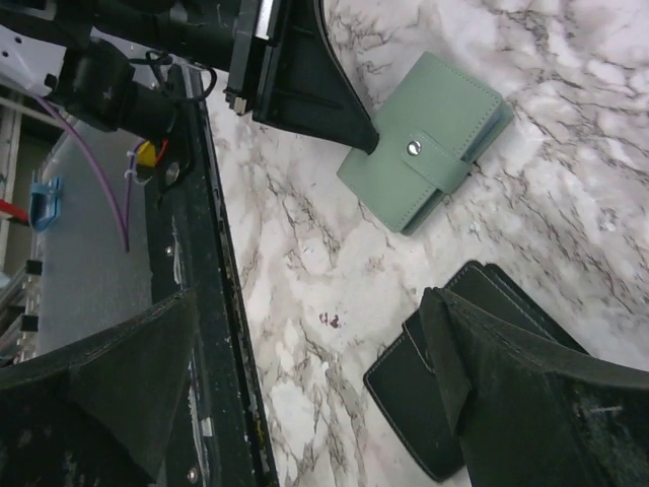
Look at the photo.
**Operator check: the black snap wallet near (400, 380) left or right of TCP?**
The black snap wallet near (400, 380)? right.

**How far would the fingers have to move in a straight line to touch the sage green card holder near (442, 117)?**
The gap is 16.1 cm.

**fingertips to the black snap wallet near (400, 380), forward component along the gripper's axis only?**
Roughly 0.9 cm.

